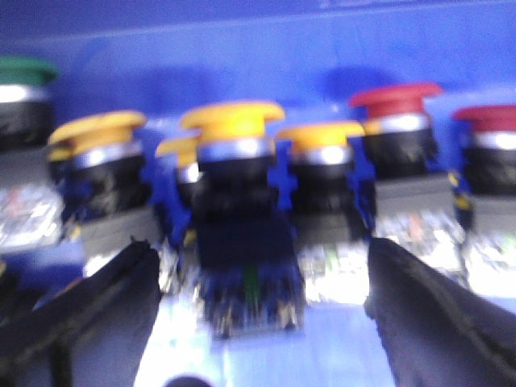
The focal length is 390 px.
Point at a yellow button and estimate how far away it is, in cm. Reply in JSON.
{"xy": [230, 120], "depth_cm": 13.1}
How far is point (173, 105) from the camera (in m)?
0.19
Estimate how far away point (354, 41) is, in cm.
19.1
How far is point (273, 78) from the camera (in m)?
0.19
